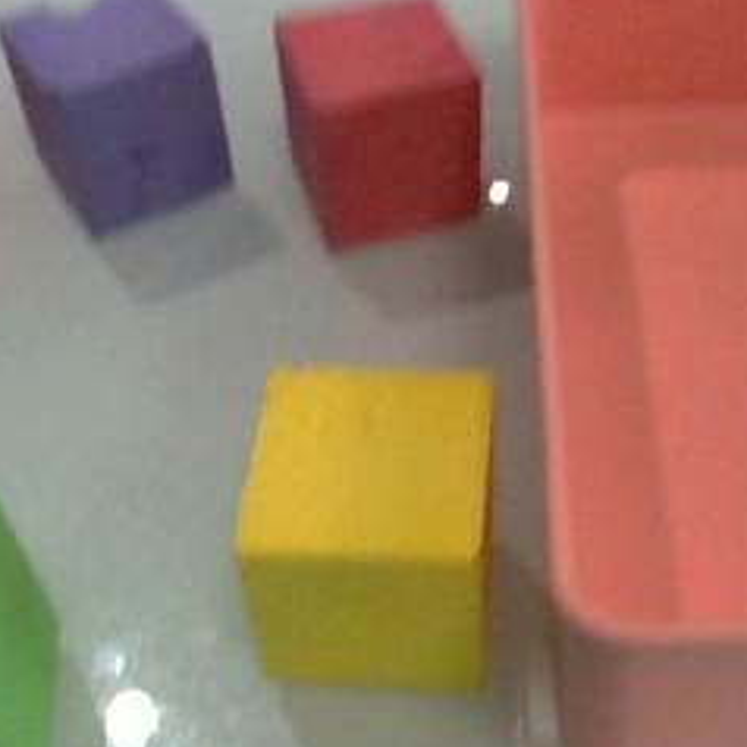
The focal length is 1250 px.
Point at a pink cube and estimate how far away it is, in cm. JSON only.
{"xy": [378, 80], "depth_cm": 41.6}
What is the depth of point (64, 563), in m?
0.38
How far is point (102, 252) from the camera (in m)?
0.46
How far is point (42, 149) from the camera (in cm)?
47.2
